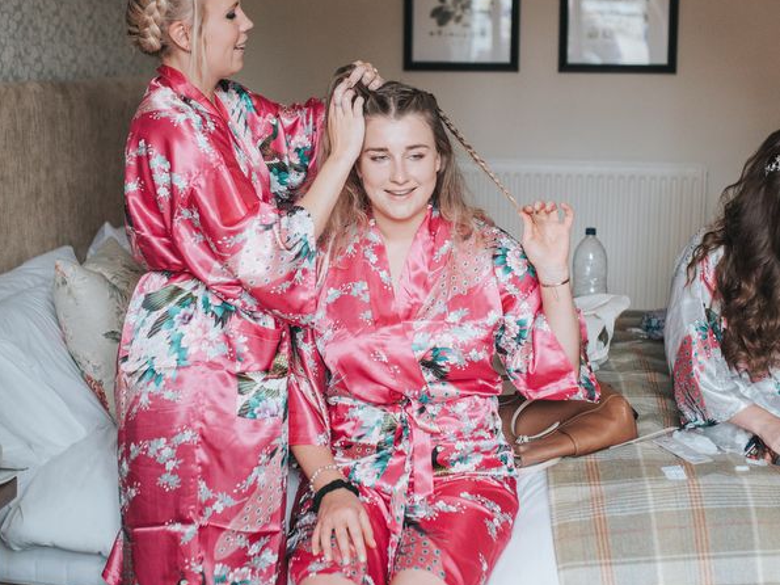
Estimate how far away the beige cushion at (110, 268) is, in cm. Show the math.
Edge pixels: (87, 256), (133, 292)
Physical size ≈ 13.4 cm
Size in the image = √((133 - 87)² + (292 - 256)²) = 58 px
Focal length ≈ 1010 px
Distance = focal length × physical size / size in the image = 1010 × 13.4 / 58 = 233.3 cm
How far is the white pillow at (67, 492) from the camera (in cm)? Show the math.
Edge pixels: (105, 427), (105, 557)
Physical size ≈ 23.9 cm
Size in the image = 557 - 427 = 130 px
Distance = focal length × physical size / size in the image = 1010 × 23.9 / 130 = 185.7 cm
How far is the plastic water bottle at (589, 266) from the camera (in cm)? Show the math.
Edge pixels: (589, 226), (589, 295)
Physical size ≈ 24.7 cm
Size in the image = 295 - 226 = 69 px
Distance = focal length × physical size / size in the image = 1010 × 24.7 / 69 = 361.6 cm
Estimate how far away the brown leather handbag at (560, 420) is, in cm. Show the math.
Edge pixels: (504, 435), (634, 410)
Physical size ≈ 26.4 cm
Size in the image = √((634 - 504)² + (435 - 410)²) = 132 px
Distance = focal length × physical size / size in the image = 1010 × 26.4 / 132 = 202.0 cm
